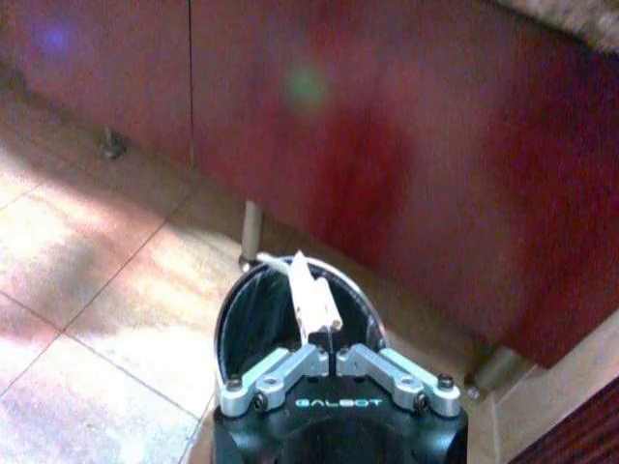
Query: What is the distance between the camera and pixel (104,307) in centimeters?
Result: 64 cm
Query: Depth estimate for pixel (168,299), please. (in centimeters)
Result: 69 cm
Query: For this image, determine the depth of pixel (125,108). (in centimeters)
Result: 63 cm
Query: How far from the camera would you say pixel (23,251) is in centimeters?
Result: 66 cm
Query: Estimate the distance between the camera and pixel (495,284). (in centimeters)
Result: 56 cm
Query: From the camera's point of view, which is nearer: pixel (165,305) or pixel (363,223)?
Result: Pixel (363,223)
Query: Distance from pixel (495,284) to pixel (168,299) in centimeters?
Result: 66 cm
Query: How much distance lies between pixel (363,223) and pixel (165,305), point to point in centimeters?
Result: 44 cm
